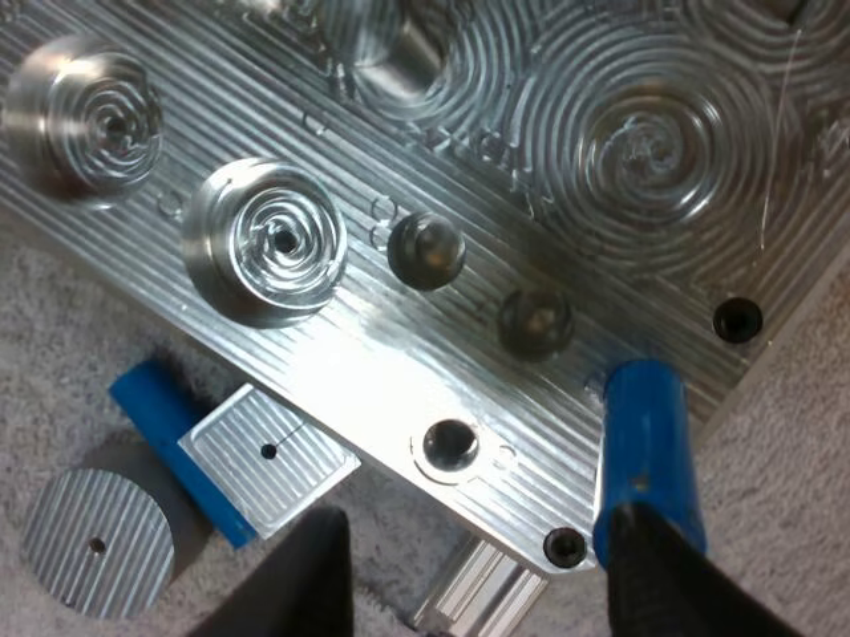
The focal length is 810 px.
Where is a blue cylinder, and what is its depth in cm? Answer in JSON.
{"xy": [644, 453], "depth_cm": 15.3}
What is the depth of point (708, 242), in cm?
18.2
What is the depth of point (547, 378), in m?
0.192
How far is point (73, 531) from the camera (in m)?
0.249
